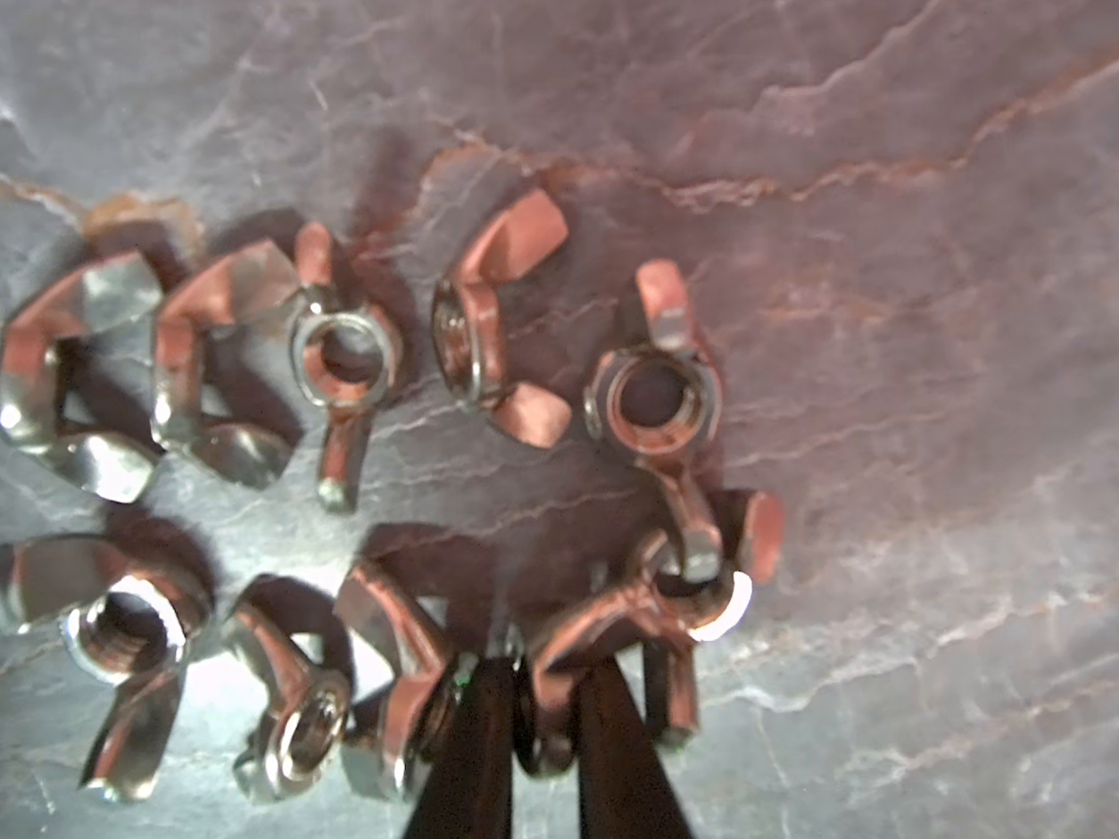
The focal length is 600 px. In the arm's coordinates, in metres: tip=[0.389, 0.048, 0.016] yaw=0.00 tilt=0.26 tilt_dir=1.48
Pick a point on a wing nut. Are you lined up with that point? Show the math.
Wing nut: at (584, 632)
Where the gripper would land: (543, 696)
Gap right in the picture ≈ 0.006 m
Gap up in the picture ≈ 0.012 m
Picture right, in the arm's axes = (cos(yaw), sin(yaw)) = (cos(0.00), sin(0.00)) = (1.000, 0.000)
Picture up, in the arm's axes = (-sin(yaw), cos(yaw)) = (0.000, 1.000)
Move = gap right × picture right + gap up × picture up = 0.006 × (1.000, 0.000) + 0.012 × (0.000, 1.000) = (0.006, 0.012) m
New position = tip + move = (0.389, 0.048) + (0.006, 0.012) = (0.395, 0.060) m
Distance to move = √(0.006² + 0.012²) = 0.013 m
Lined up (within 0.02 m)? 0.013 < 0.02, so yes
